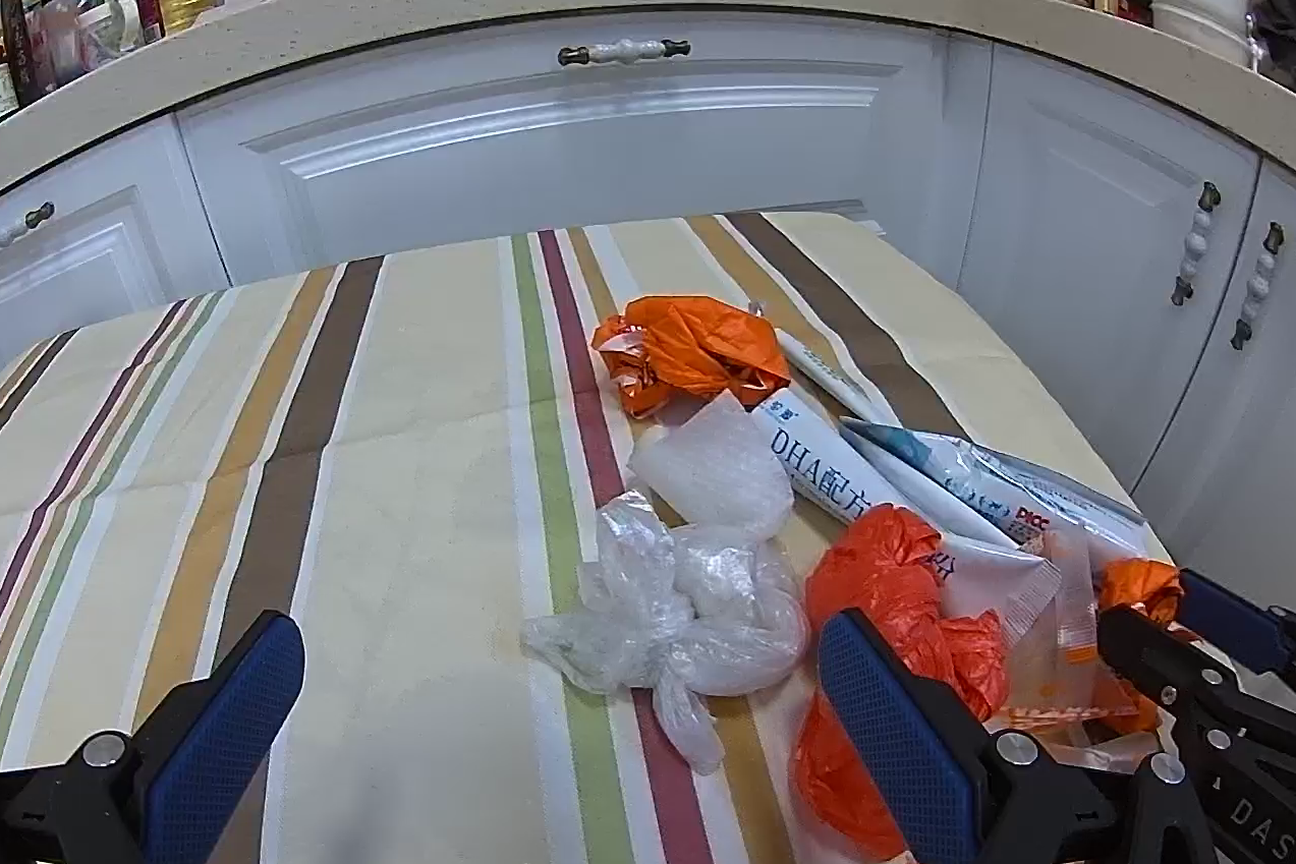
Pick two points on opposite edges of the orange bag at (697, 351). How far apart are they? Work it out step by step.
Actual size ≈ 7.3 cm
Endpoints: (604, 359), (777, 345)
Apparent size = √((777 − 604)² + (359 − 345)²) = 174 px
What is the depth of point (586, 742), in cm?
16.5
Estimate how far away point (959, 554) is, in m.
0.16
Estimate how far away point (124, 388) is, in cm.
34.7
